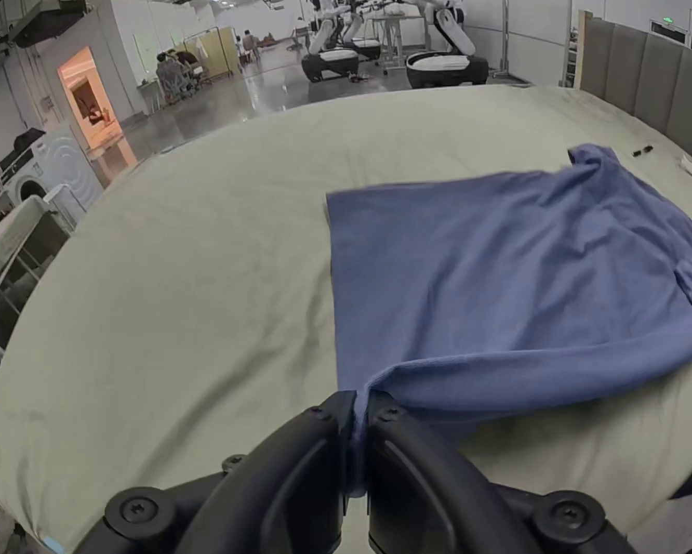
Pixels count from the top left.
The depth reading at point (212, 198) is 55 centimeters.
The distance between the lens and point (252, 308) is 34 centimeters.
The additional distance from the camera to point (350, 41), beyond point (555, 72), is 195 centimeters.
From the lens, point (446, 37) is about 194 centimeters away.
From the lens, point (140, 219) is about 58 centimeters away.
